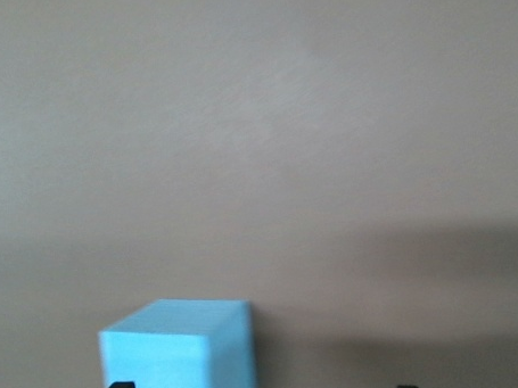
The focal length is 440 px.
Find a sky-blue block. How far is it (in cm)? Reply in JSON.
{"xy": [186, 351], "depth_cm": 20.5}
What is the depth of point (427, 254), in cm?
23.4
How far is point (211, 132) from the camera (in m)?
0.25
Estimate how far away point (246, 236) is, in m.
0.25
